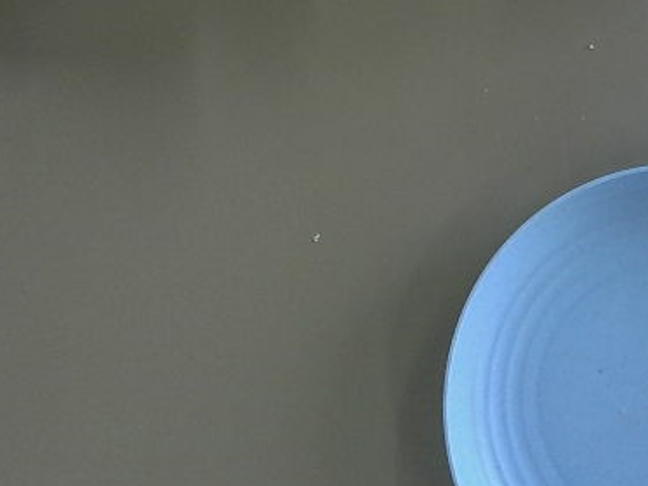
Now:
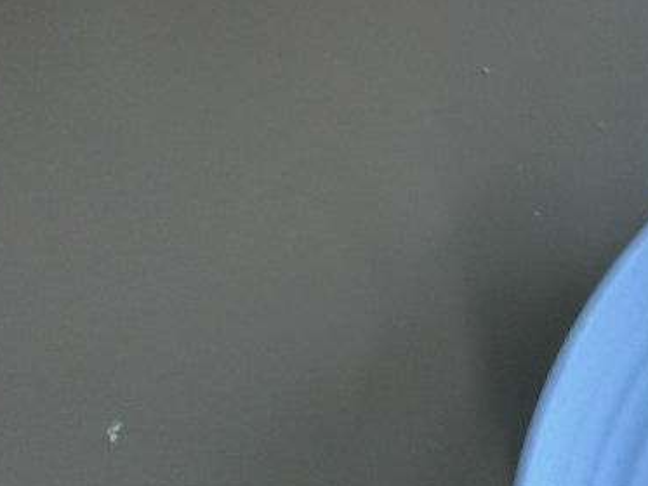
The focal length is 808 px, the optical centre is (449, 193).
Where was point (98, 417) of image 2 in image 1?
[304, 234]
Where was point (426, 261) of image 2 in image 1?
[452, 173]
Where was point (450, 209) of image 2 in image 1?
[464, 151]
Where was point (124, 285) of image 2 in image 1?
[317, 177]
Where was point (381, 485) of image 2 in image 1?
[427, 270]
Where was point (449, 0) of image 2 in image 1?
[468, 55]
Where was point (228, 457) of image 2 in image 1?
[360, 254]
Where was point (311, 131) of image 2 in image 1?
[403, 112]
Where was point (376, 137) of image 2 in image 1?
[432, 117]
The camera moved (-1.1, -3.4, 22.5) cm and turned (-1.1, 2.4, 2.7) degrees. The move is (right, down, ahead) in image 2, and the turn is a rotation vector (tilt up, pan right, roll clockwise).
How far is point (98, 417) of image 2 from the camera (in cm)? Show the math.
Match in image 1: (304, 234)
Lens distortion: small
Without the rotation = (304, 234) rotated by (1.1, -2.4, -2.7) degrees = (271, 226)
Shift in y = 226 - 417 = -191 px
Pixels from centre = 226 - 193 = 33 px
Depth = (focal length × move down - pixels from centre × move ahead) / shift = (808 × (-3.4) - 33 × 22.5) / (-191) = (-2747.2 - 742.5) / (-191) = -3489.7 / (-191) = 18.3 cm
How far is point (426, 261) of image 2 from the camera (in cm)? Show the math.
Match in image 1: (452, 173)
Lens distortion: small
Without the rotation = (452, 173) rotated by (1.1, -2.4, -2.7) degrees = (417, 158)
Shift in y = 158 - 261 = -103 px
Pixels from centre = 158 - 193 = -35 px
Depth = (focal length × move down - pixels from centre × move ahead) / shift = (808 × (-3.4) - (-35) × 22.5) / (-103) = (-2747.2 - (-787.5)) / (-103) = -1959.7 / (-103) = 19.0 cm
